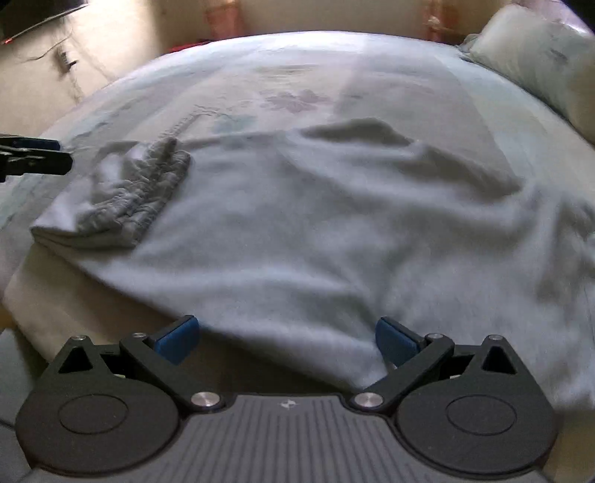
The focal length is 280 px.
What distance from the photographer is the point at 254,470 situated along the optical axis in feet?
0.117

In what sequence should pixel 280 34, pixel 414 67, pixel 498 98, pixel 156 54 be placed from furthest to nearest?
pixel 156 54, pixel 280 34, pixel 414 67, pixel 498 98

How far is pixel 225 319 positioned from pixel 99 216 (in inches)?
6.73

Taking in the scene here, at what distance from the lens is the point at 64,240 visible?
223mm

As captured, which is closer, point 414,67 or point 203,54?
point 414,67

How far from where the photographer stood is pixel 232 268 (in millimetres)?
188

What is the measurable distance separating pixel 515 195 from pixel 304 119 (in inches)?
10.75

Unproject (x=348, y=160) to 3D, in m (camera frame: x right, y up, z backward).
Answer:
(0.056, 0.092, -0.252)

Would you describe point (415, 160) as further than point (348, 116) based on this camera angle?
No

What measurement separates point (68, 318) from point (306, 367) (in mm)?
209

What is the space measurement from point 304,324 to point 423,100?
0.419m

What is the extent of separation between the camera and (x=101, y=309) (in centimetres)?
18.5

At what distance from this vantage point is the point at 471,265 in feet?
0.560

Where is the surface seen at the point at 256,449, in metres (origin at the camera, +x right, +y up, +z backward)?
(-0.006, -0.035, -0.041)

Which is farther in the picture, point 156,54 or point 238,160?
point 156,54

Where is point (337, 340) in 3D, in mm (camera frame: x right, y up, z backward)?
(25, -44, -139)

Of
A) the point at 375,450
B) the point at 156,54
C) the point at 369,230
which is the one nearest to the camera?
the point at 375,450

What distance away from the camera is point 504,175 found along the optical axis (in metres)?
0.214

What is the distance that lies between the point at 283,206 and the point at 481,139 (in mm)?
293

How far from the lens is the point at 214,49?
0.907 metres

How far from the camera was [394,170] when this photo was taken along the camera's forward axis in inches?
9.30

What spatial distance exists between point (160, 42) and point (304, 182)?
2594 mm

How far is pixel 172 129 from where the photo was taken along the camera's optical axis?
373mm
